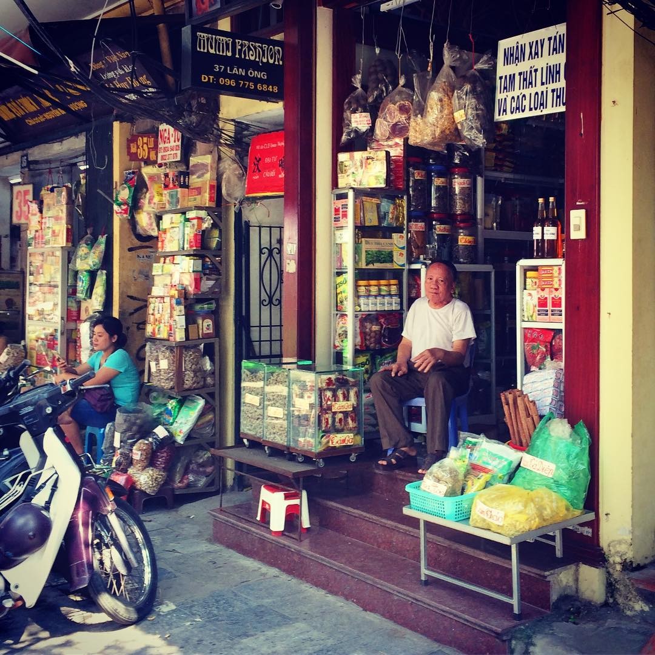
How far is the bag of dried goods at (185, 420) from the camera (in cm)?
682.4
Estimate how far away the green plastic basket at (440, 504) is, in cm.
418.4
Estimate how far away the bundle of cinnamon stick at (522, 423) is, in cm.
470.7
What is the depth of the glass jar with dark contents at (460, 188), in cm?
639.1
